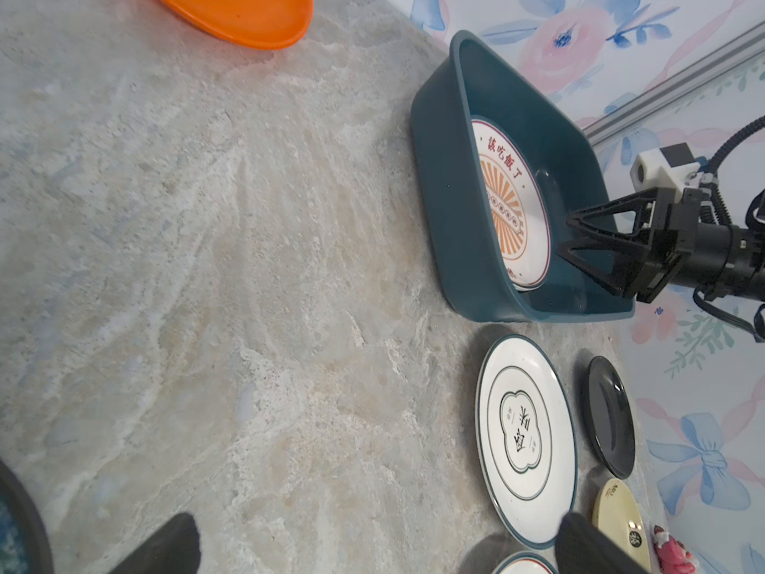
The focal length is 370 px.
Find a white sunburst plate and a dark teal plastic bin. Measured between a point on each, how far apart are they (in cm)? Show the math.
White sunburst plate: at (521, 222), depth ≈ 42.2 cm
Dark teal plastic bin: at (514, 107), depth ≈ 42.1 cm
Gap across the image ≈ 12.3 cm
Depth gap = 42.2 − 42.1 = 0.1 cm
Distance = √(gap across the image² + depth gap²) = √(12.3² + 0.1²) = 12.3 cm
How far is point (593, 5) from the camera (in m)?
0.48
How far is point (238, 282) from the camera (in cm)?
21.1
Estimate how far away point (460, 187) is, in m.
0.29
